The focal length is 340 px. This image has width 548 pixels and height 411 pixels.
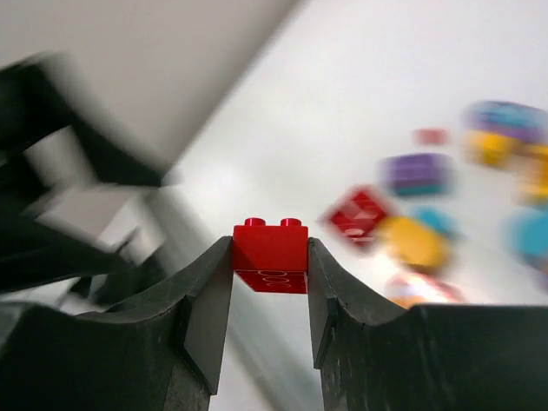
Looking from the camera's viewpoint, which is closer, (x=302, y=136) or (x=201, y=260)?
(x=201, y=260)

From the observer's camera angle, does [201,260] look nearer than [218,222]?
Yes

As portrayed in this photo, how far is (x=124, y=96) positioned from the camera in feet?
2.17

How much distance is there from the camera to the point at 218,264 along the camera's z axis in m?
0.11

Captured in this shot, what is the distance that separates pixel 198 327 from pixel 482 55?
488 mm

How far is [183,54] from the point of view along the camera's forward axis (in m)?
0.68

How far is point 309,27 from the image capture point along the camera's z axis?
0.66 meters

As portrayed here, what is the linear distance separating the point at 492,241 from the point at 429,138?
0.15m

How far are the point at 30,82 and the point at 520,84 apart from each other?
1.544ft

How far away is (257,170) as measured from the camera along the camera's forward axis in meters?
0.56

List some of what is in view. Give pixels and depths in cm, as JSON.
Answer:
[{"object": "red brick", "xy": [270, 266], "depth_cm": 14.0}]

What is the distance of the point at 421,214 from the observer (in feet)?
1.14

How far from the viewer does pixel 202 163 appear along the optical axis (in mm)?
664

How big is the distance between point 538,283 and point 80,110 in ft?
1.32

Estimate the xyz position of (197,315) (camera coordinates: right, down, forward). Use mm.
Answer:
(-19, 28, 86)

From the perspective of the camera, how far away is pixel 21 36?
1.783ft

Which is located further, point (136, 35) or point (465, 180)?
point (136, 35)

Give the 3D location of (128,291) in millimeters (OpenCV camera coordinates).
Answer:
(-188, 111, 443)
